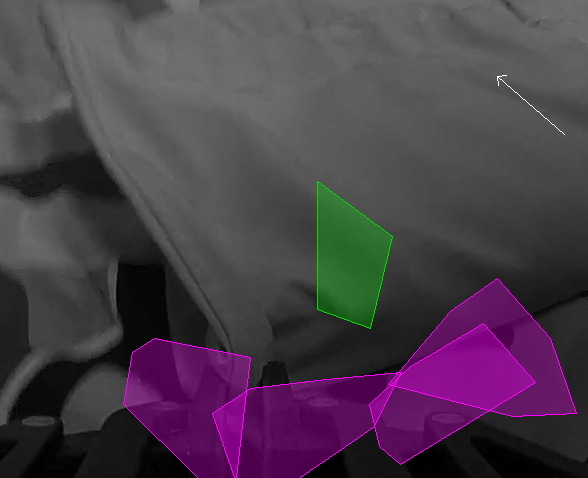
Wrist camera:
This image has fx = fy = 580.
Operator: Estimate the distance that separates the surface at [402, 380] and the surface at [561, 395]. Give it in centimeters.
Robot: About 6.8cm.
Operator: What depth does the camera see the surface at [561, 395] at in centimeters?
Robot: About 20.4cm.
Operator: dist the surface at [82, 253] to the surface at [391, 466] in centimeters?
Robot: About 19.0cm.
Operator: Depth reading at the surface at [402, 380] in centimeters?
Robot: About 19.8cm.
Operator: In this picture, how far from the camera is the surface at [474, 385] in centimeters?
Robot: About 20.2cm.
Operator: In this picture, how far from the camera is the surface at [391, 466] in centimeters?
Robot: About 8.0cm.
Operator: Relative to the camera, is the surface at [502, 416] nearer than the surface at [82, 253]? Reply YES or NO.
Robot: YES.
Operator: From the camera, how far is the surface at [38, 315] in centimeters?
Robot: About 20.4cm.
